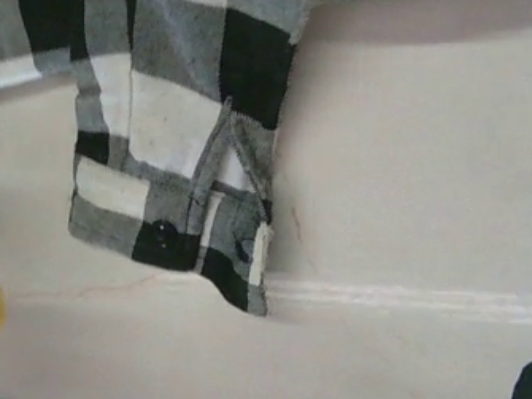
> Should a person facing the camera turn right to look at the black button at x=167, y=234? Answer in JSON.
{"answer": "yes"}
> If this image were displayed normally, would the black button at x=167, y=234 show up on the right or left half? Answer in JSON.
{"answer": "left"}
